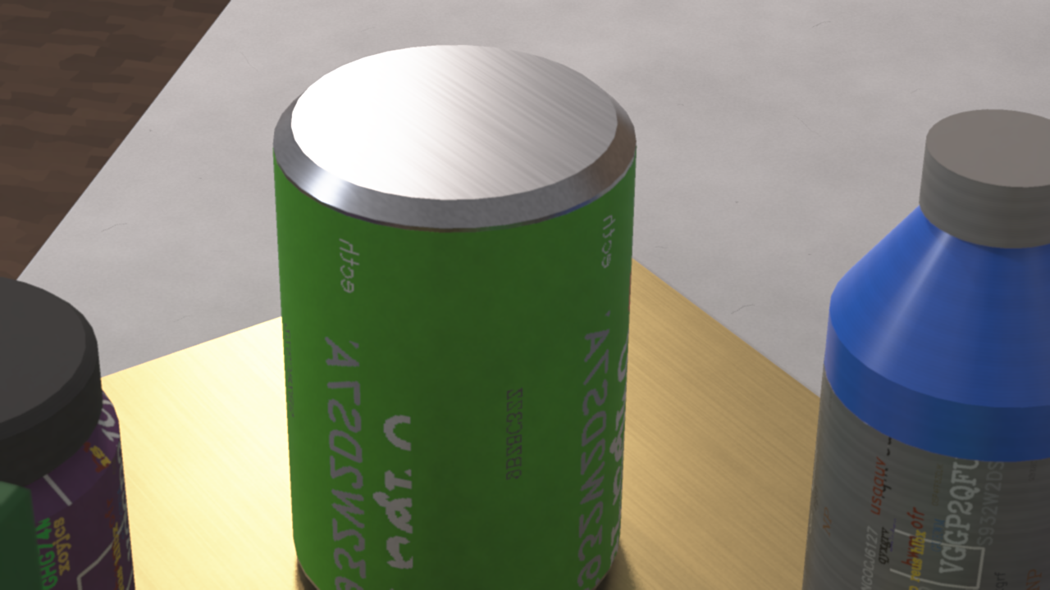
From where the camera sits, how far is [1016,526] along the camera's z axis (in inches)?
17.90

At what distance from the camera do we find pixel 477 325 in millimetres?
467

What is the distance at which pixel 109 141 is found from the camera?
2.22 metres

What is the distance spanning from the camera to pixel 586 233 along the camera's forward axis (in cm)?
46.8

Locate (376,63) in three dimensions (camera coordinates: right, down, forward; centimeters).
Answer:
(-3.1, -4.9, 50.3)

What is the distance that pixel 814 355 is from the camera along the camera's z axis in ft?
2.01

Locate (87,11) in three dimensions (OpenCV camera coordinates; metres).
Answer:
(-0.452, -0.293, 2.458)

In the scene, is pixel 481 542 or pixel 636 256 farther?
pixel 636 256

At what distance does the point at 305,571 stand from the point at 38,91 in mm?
1849

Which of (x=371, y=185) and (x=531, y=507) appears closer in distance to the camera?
(x=371, y=185)

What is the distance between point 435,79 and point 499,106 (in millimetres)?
18

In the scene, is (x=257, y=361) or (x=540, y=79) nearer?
(x=540, y=79)

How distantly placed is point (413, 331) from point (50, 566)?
8.7cm

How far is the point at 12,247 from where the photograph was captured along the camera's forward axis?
2.06 meters

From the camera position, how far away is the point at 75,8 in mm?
2462

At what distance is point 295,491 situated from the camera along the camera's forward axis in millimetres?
518

